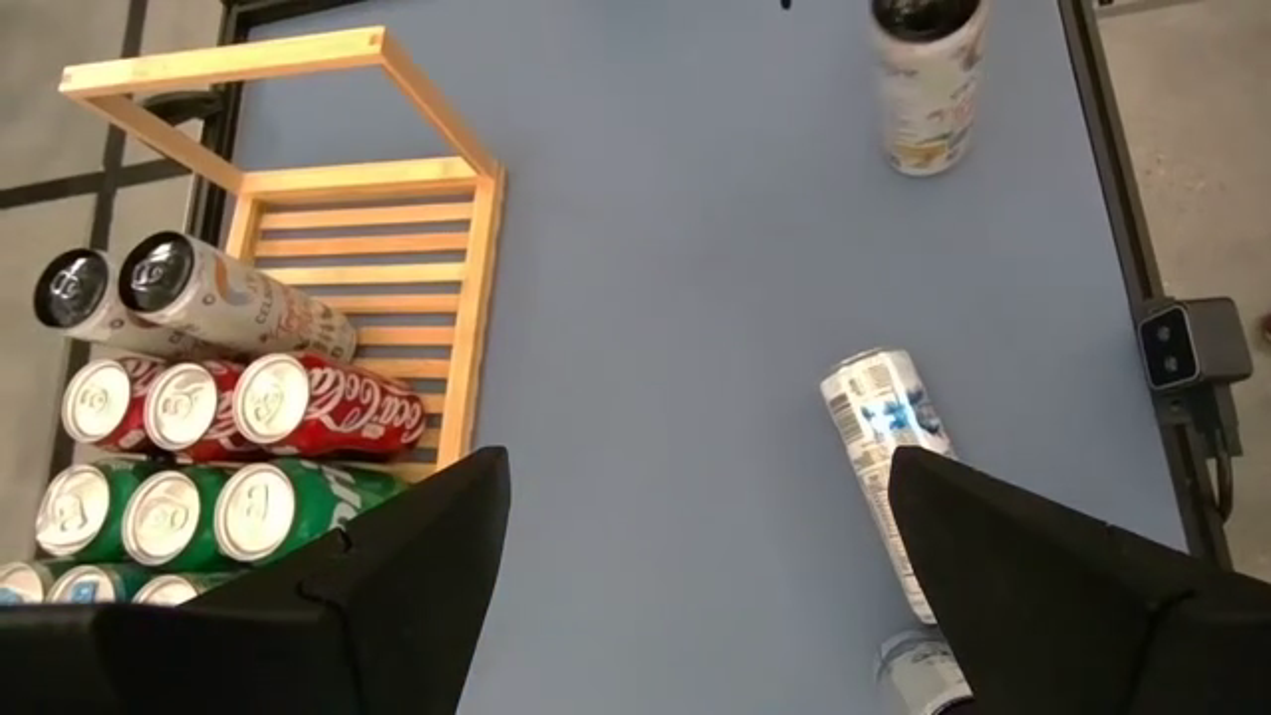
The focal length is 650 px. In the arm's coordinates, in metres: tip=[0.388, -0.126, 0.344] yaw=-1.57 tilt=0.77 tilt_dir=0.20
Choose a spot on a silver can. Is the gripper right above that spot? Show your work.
Silver can: pixel (876, 396)
Going straight down, the gripper lands at: (761, 594)
Gap right in the image ≈ 0.076 m
Gap up in the image ≈ 0.103 m
Image right, in the arm's axes = (cos(yaw), sin(yaw)) = (cos(-1.57), sin(-1.57)) = (0.001, -1.000)
Image up, in the arm's axes = (-sin(yaw), cos(yaw)) = (1.000, 0.001)
Move = gap right × image right + gap up × image up = 0.076 × (0.001, -1.000) + 0.103 × (1.000, 0.001) = (0.103, -0.076) m
Target = tip + move = (0.388, -0.126) + (0.103, -0.076) = (0.491, -0.202) m
Distance to move = √(0.103² + (-0.076)²) = 0.128 m
Lined up (within 0.02 m)? 0.128 ≥ 0.02, so no
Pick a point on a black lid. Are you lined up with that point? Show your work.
Black lid: pixel (155, 271)
Going straight down, the gripper lands at: (761, 594)
Gap right in the image ≈ -0.341 m
Gap up in the image ≈ 0.177 m
Image right, in the arm's axes = (cos(yaw), sin(yaw)) = (cos(-1.57), sin(-1.57)) = (0.001, -1.000)
Image up, in the arm's axes = (-sin(yaw), cos(yaw)) = (1.000, 0.001)
Move = gap right × image right + gap up × image up = -0.341 × (0.001, -1.000) + 0.177 × (1.000, 0.001) = (0.177, 0.341) m
Target = tip + move = (0.388, -0.126) + (0.177, 0.341) = (0.565, 0.215) m
Distance to move = √(0.177² + 0.341²) = 0.384 m
Lined up (within 0.02 m)? 0.384 ≥ 0.02, so no
